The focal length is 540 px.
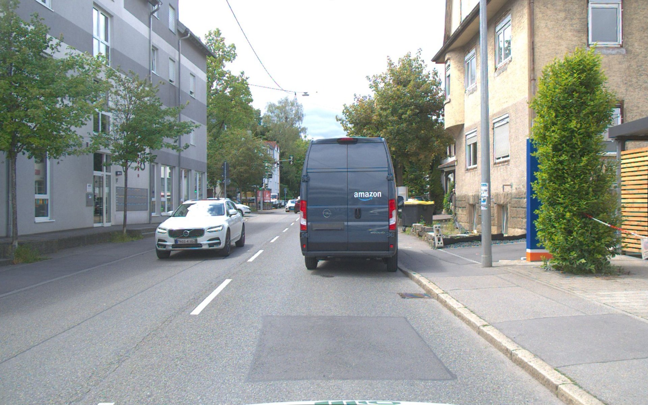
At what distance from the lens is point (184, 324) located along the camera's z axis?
6.69m

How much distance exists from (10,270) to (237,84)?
177 feet

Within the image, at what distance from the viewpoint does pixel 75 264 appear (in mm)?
13549

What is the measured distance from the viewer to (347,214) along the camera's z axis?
10908mm

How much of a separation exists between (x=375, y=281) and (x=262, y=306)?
10.5 feet

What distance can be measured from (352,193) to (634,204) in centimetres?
601

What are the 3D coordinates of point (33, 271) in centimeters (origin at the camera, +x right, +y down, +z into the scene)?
(-654, 153, 1206)

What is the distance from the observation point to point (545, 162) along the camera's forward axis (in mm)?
9976

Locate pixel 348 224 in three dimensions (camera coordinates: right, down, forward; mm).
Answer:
(387, 493, 10926)

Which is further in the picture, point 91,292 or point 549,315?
point 91,292

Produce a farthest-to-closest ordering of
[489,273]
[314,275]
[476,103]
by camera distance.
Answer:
[476,103] > [314,275] > [489,273]

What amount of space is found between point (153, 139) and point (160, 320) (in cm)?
1399

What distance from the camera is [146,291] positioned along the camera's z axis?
938 centimetres

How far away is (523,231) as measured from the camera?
56.9 feet

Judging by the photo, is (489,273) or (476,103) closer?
(489,273)

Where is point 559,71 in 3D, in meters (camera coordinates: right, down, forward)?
(4.09, -2.16, 9.68)

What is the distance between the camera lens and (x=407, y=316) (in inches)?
286

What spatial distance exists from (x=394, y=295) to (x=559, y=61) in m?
4.98

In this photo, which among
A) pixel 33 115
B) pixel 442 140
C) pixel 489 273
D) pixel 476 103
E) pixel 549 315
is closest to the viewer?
pixel 549 315

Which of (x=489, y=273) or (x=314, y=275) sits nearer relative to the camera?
(x=489, y=273)

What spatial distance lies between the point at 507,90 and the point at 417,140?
12.8 meters

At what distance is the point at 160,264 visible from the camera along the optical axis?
534 inches

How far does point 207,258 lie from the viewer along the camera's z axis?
14.7m
